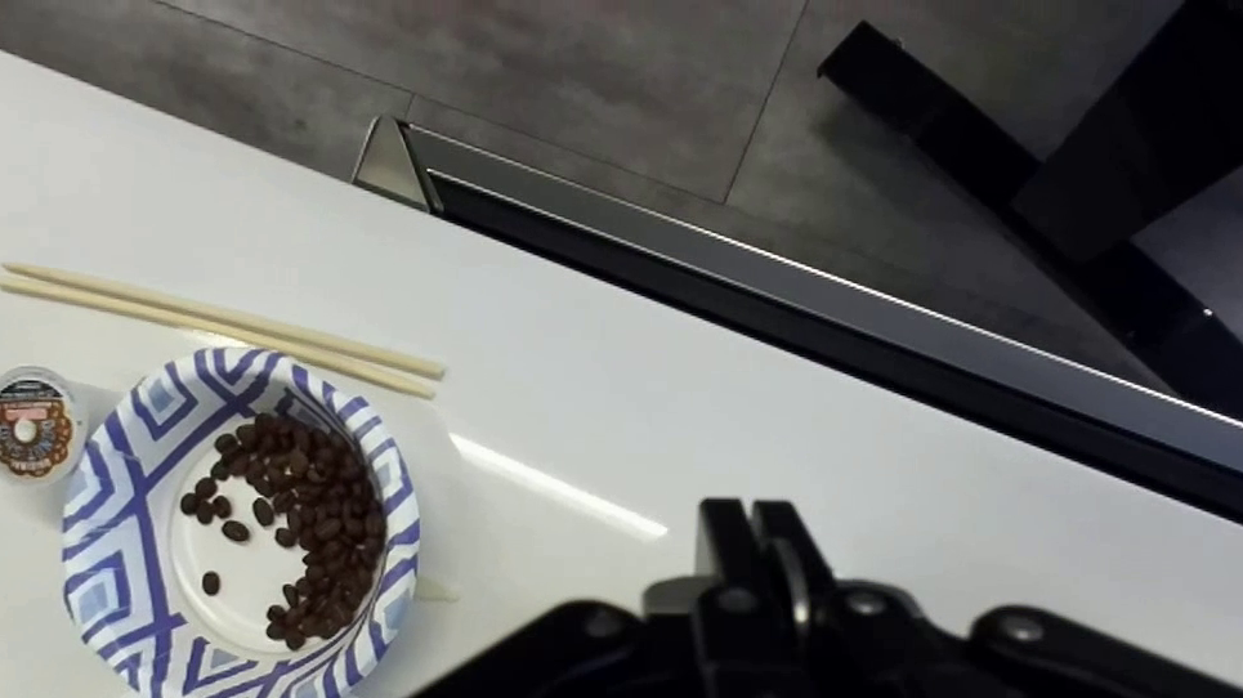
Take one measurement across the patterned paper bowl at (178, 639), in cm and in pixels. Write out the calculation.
Actual size ≈ 14.8 cm
Edges: (84, 452), (397, 631)
Size in the image = √((397 - 84)² + (631 - 452)²) = 361 px
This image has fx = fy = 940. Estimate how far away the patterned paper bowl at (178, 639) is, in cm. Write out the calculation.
Depth = focal length · actual size / size in the image = 940 · 14.8 / 361 = 38.5 cm
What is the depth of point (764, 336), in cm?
41.3
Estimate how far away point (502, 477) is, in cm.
39.0
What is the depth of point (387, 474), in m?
0.360
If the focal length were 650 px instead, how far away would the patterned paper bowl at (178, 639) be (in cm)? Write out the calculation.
Depth = focal length · actual size / size in the image = 650 · 14.8 / 361 = 26.6 cm
